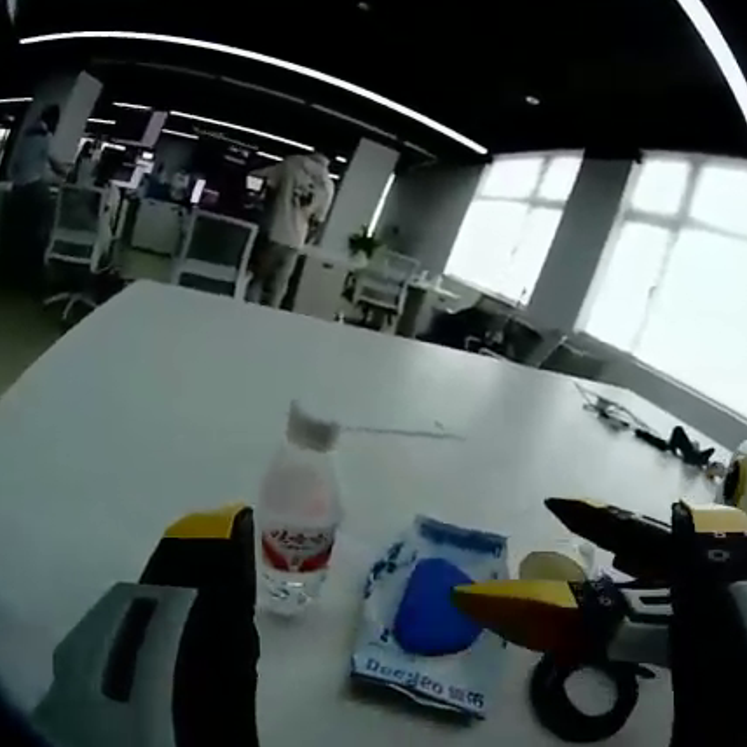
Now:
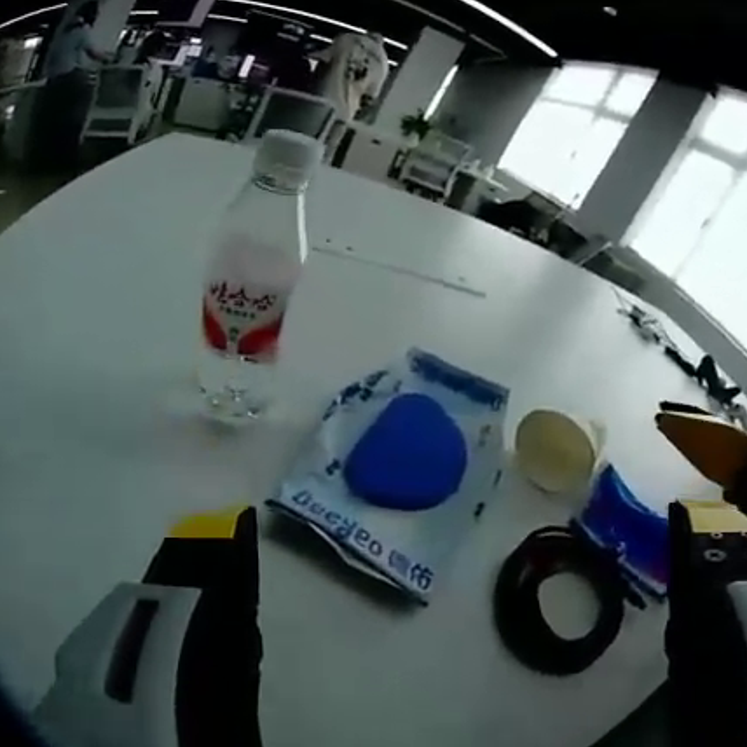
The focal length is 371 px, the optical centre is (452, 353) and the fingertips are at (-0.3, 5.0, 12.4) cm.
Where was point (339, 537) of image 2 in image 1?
[409, 686]
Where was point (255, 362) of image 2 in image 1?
[312, 574]
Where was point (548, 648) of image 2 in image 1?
[581, 724]
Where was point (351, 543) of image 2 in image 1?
[419, 689]
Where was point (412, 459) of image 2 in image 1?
[443, 613]
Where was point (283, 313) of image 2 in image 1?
[332, 543]
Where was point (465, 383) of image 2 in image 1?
[468, 539]
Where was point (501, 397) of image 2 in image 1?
[501, 544]
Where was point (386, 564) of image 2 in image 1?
[448, 697]
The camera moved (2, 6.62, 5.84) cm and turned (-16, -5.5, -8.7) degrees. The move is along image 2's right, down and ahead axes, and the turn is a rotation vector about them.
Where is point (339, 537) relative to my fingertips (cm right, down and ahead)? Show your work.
Match in image 1: (409, 686)
Lens distortion: too large to triangulate
Estimated depth: about 16.7 cm
Right of the camera: about -5.8 cm
Down from the camera: about 9.4 cm
Offset = (right, down, depth) - fingertips = (-5.8, 9.4, 16.7) - (-0.3, 5.0, 12.4) = (-5.5, 4.4, 4.3) cm
Is that point where the fingertips would close? no
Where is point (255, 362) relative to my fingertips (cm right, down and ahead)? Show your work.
Match in image 1: (312, 574)
Lens distortion: too large to triangulate
Estimated depth: about 18.3 cm
Right of the camera: about -10.8 cm
Down from the camera: about 0.5 cm
Offset = (right, down, depth) - fingertips = (-10.8, 0.5, 18.3) - (-0.3, 5.0, 12.4) = (-10.5, -4.5, 5.9) cm
Is that point where the fingertips would close? no
